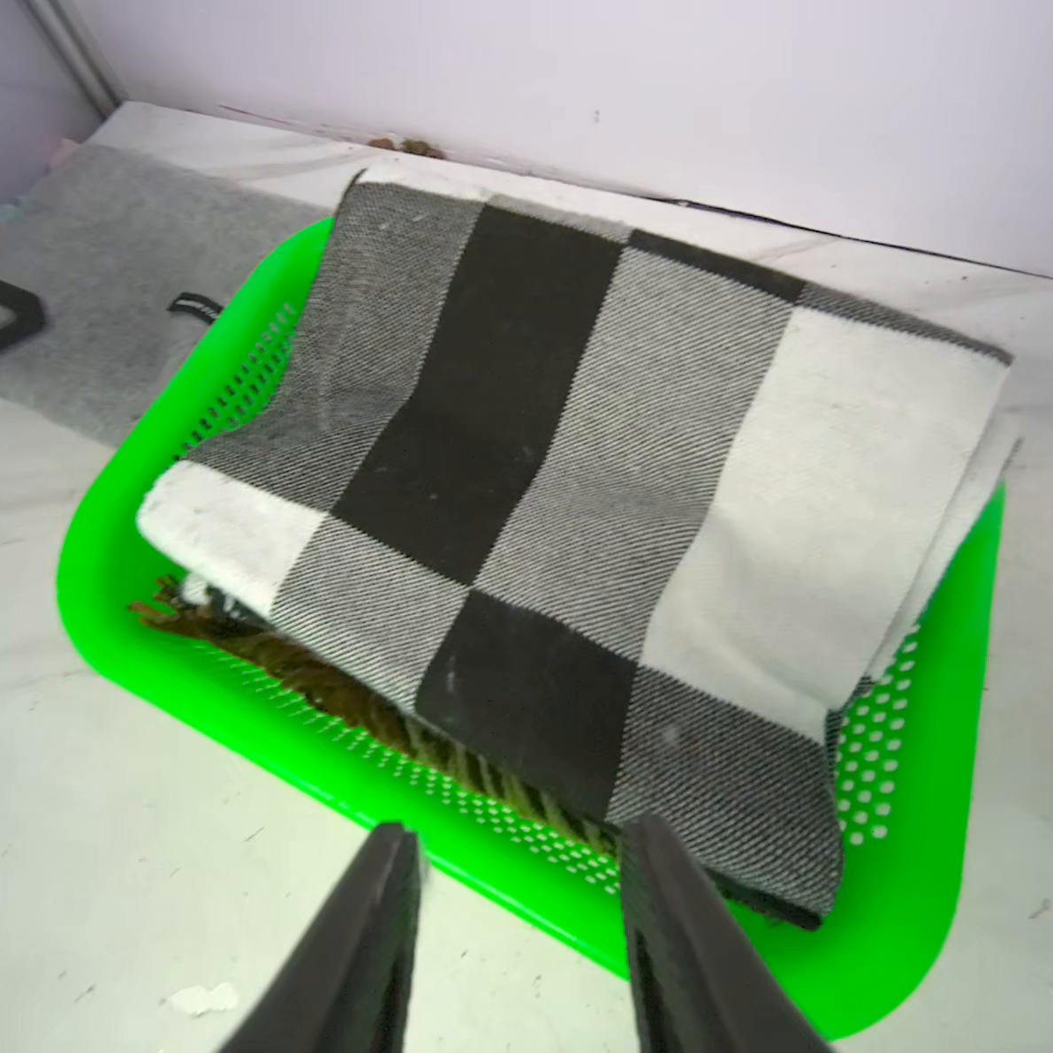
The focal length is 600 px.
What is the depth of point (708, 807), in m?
0.207
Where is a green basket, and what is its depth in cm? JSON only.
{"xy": [851, 966], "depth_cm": 18.5}
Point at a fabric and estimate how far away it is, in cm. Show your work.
Pixel: (591, 491)
Endpoints: (276, 396), (890, 632)
Apparent size = √((890 − 276)² + (632 − 396)²) = 658 px
Physical size ≈ 29.8 cm
Distance from the camera = focal length × physical size ÷ apparent size = 600 × 29.8 ÷ 658 = 27.2 cm
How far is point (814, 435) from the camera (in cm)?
23.6
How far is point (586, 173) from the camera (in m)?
0.471
